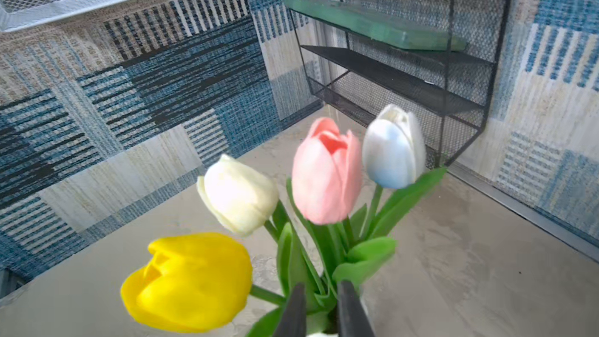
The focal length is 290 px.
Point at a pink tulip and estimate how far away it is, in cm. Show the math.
Pixel: (328, 154)
Opposite edges: (292, 170), (361, 170)
Size in pixels = 361 - 292 = 69 px
Physical size ≈ 3.0 cm
Depth = focal length * physical size / size in pixels = 290 * 3.0 / 69 = 12.6 cm
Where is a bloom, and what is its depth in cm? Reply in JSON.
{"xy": [186, 294], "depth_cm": 10.3}
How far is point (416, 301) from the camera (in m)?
0.378
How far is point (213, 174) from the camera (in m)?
0.152
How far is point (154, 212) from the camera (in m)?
0.562
